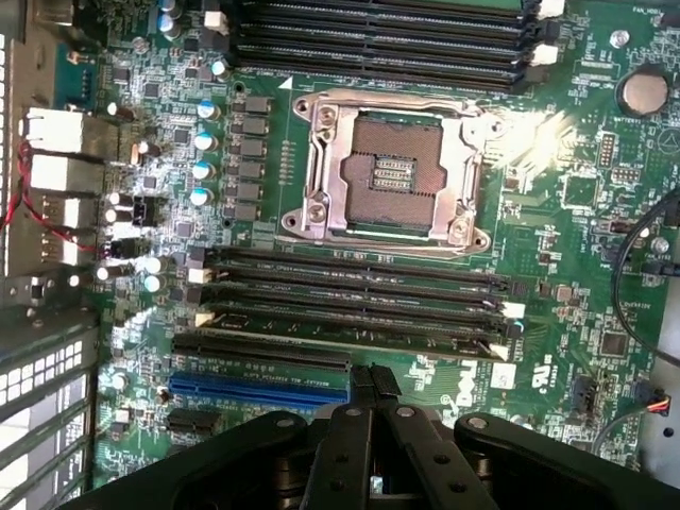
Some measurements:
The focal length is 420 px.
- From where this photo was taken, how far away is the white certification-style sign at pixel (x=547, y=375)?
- Estimated at 0.211 metres.
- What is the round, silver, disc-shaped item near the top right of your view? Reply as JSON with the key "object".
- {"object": "coin cell battery"}
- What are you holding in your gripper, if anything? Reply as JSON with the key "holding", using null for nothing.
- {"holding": null}
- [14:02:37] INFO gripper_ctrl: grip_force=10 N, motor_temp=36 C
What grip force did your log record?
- The log recorded a grip force of 10 N.
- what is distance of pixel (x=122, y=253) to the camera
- Roughly 0.200 metres.
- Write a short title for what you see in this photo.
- Green Dell motherboard in an open case
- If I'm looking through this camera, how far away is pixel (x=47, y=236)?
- Pixel (x=47, y=236) sits about 0.196 metres away.
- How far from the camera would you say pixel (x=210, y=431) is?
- Maybe 0.211 metres.
